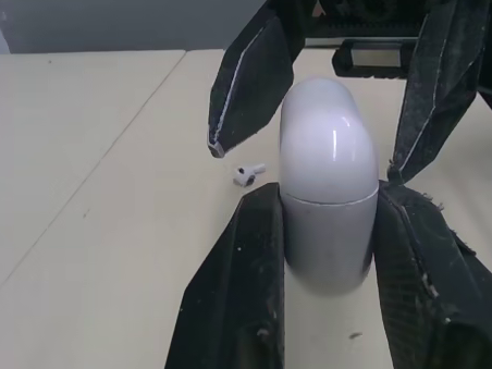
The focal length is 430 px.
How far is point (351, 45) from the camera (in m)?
0.156
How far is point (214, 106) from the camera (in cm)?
12.0
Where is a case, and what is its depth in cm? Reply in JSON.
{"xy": [322, 183], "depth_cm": 8.0}
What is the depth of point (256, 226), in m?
0.076
